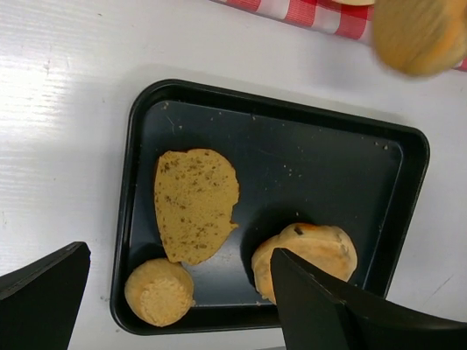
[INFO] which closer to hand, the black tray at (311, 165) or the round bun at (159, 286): the round bun
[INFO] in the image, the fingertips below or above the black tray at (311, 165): below
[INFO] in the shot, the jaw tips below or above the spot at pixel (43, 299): above
